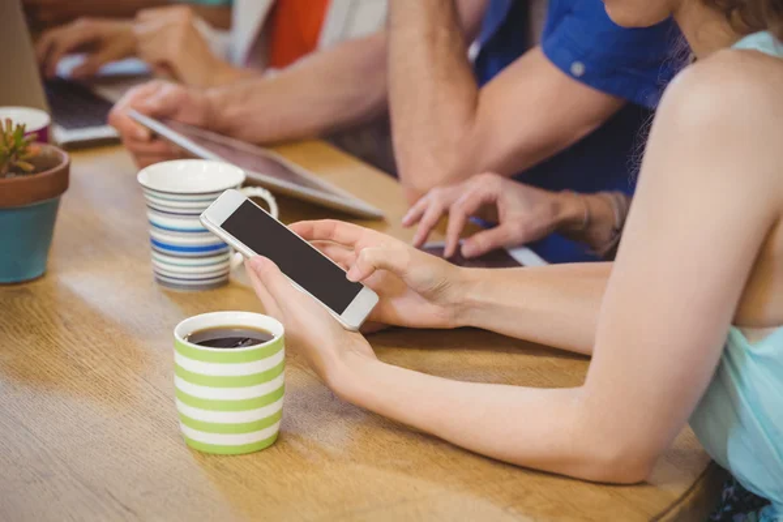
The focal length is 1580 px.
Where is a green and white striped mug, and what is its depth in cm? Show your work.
Pixel: (229, 385)
Edges: (227, 312), (231, 454)
Span in the image = √((231 − 227)² + (454 − 312)²) = 142 px
Real span ≈ 8.9 cm
Distance from the camera = focal length × real span / span in the image = 1580 × 8.9 / 142 = 99.0 cm
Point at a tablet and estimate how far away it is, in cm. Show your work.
Pixel: (259, 165)
Edges: (128, 112), (381, 217)
Span in the image = √((381 − 128)² + (217 − 112)²) = 274 px
Real span ≈ 24.6 cm
Distance from the camera = focal length × real span / span in the image = 1580 × 24.6 / 274 = 141.9 cm
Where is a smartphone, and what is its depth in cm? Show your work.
Pixel: (289, 256)
Edges: (213, 202), (368, 313)
Span in the image = √((368 − 213)² + (313 − 202)²) = 191 px
Real span ≈ 13.1 cm
Distance from the camera = focal length × real span / span in the image = 1580 × 13.1 / 191 = 108.4 cm
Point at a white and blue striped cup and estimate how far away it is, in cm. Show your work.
Pixel: (183, 223)
Edges: (187, 289), (193, 159)
Span in the image = √((193 − 187)² + (289 − 159)²) = 130 px
Real span ≈ 10.0 cm
Distance from the camera = focal length × real span / span in the image = 1580 × 10.0 / 130 = 121.5 cm
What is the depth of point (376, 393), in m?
1.025
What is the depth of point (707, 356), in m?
0.942
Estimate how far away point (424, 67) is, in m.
1.474
